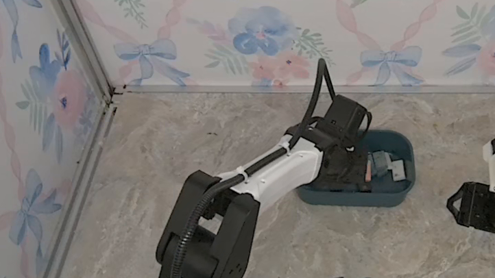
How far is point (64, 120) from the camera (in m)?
1.084
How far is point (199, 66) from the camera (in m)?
1.206
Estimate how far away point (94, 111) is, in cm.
123.0
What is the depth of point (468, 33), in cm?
114.4
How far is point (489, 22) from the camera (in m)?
1.124
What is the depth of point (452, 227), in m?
0.996
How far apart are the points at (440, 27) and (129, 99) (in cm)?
74.2
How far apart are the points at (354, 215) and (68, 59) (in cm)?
70.1
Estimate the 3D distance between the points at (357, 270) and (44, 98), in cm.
70.0
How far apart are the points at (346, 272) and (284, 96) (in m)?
0.466
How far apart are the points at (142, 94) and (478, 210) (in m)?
0.842
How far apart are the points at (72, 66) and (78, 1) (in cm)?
14.5
